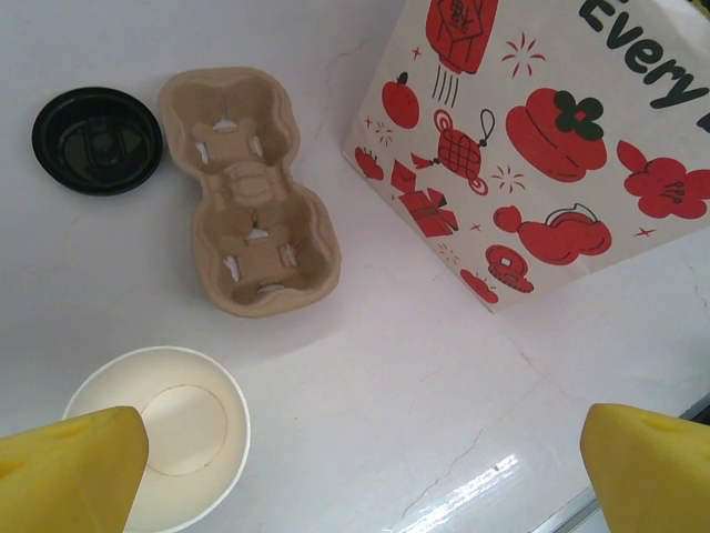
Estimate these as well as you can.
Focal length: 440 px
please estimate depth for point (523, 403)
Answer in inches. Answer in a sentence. Along the camera's viewing axis, point (523, 403) is 15.0 in out.
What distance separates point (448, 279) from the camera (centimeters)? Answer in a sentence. The z-distance from the camera to point (448, 279) is 40.3 cm.
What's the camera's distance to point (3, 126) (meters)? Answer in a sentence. Point (3, 126) lies at roughly 0.345 m from the camera.
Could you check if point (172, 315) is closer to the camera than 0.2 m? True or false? false
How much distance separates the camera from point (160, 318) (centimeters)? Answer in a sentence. Looking through the camera, point (160, 318) is about 33.0 cm away.
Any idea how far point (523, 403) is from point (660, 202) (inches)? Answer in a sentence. The real-world distance between point (523, 403) and point (660, 202) is approximately 8.7 in.
